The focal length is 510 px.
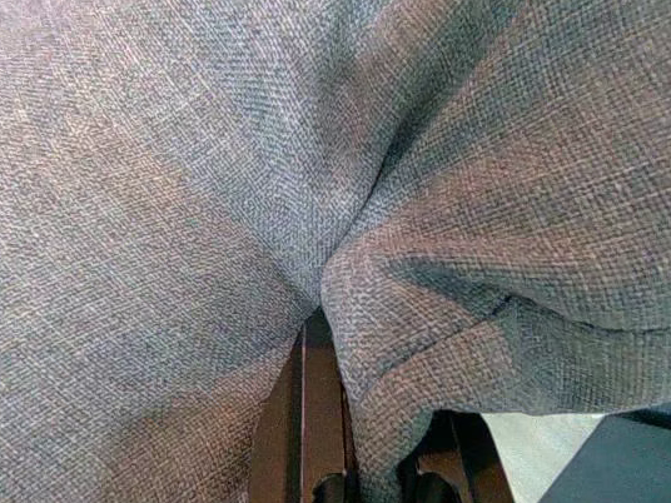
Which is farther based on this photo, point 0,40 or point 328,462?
point 0,40

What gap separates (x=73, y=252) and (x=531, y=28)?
77 mm

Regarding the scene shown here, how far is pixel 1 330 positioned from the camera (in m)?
0.078

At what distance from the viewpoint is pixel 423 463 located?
0.223 ft

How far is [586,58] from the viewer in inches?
2.58

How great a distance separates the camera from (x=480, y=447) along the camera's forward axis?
71 mm

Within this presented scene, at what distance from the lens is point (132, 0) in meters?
0.084

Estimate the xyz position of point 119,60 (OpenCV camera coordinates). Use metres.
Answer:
(-0.038, -0.034, 0.088)

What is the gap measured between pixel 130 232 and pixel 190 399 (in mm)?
31

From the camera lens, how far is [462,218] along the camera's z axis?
0.073 metres

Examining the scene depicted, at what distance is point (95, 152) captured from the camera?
0.276 ft

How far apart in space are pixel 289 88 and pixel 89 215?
0.129 feet

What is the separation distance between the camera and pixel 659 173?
62mm

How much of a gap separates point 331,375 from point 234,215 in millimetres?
33

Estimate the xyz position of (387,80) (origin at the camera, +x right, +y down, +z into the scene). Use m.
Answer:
(0.008, -0.026, 0.077)

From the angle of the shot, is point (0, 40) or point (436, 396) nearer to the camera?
point (436, 396)

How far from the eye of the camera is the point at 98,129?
85 mm

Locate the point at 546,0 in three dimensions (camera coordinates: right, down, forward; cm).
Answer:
(2.7, -3.3, 6.7)

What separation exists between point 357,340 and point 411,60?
0.137 feet

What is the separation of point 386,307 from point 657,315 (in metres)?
0.034
